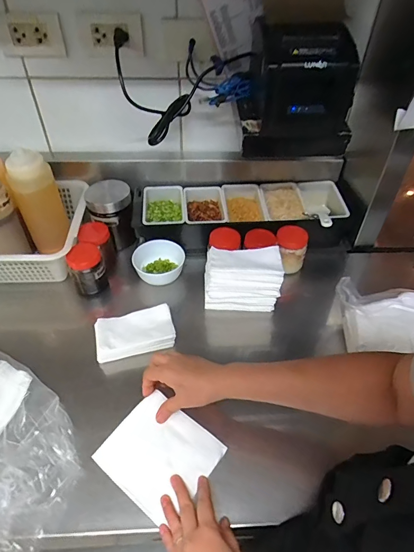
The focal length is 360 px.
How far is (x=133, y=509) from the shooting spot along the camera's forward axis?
475mm

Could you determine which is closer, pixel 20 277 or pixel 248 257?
pixel 248 257

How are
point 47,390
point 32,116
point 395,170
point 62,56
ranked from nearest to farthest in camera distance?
point 47,390
point 62,56
point 32,116
point 395,170

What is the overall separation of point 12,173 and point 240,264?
17.46 inches

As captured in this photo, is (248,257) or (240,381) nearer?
(240,381)

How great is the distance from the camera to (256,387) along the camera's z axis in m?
0.475

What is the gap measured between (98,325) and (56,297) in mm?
198

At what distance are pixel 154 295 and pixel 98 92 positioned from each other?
0.424 meters

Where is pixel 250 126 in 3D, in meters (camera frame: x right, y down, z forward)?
(0.075, -0.257, 0.627)

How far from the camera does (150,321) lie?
65.3 cm

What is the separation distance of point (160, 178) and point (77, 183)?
195 mm

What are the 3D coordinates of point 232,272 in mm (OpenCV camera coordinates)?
(45, -7, 641)

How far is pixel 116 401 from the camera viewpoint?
579 mm

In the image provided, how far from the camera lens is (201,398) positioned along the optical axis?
0.502m

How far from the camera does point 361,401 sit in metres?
0.421

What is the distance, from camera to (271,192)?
848mm

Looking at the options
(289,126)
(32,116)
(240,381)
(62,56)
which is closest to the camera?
(240,381)

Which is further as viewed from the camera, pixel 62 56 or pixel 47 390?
pixel 62 56

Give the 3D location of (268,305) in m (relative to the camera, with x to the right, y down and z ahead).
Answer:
(0.118, 0.057, 0.697)

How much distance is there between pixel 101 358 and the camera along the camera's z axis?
0.616m

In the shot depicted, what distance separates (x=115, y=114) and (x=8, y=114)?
232 mm

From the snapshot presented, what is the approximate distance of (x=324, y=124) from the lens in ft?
2.013

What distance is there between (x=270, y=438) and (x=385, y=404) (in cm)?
20.4
